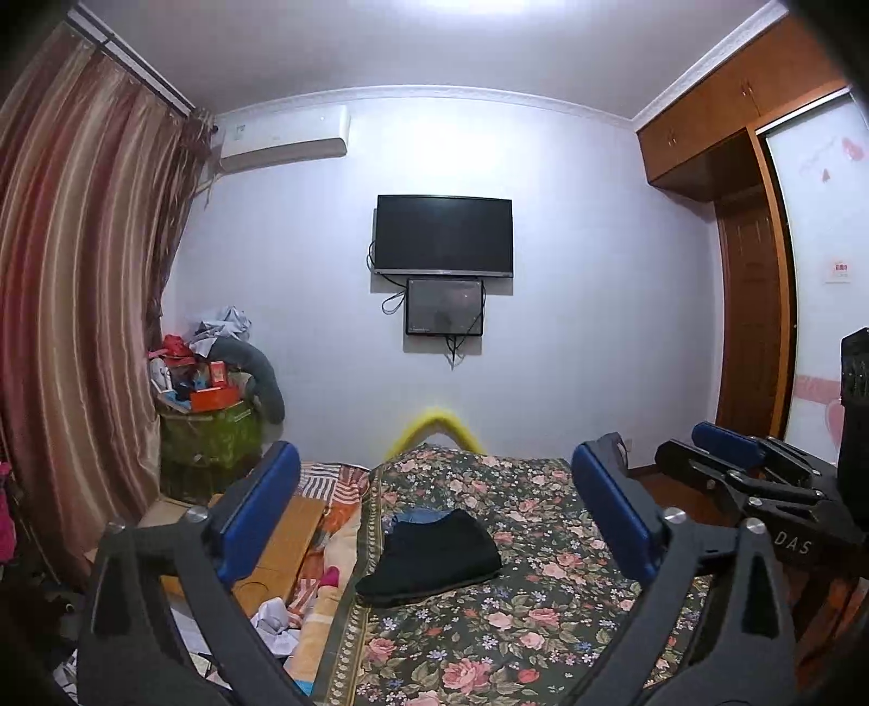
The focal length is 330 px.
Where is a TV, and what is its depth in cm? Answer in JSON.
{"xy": [421, 234], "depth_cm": 164.0}
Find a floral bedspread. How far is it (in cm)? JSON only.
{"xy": [460, 628], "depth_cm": 36.0}
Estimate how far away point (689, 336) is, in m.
1.85
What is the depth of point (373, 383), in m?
1.76
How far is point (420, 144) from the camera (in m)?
1.68
